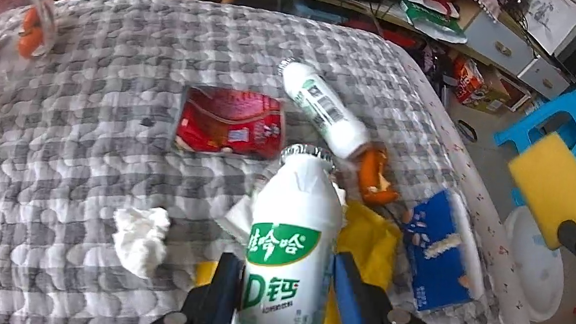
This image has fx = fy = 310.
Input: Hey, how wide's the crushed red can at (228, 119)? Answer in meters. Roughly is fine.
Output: 0.07 m
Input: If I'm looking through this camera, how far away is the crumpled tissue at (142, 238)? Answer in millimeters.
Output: 171 mm
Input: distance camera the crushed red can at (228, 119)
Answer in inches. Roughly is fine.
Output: 9 in
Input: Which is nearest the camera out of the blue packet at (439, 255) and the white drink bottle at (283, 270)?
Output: The white drink bottle
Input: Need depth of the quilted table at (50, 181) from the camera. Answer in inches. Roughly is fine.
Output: 7 in
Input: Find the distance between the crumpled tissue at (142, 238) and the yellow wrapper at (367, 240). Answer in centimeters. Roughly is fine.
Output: 15 cm
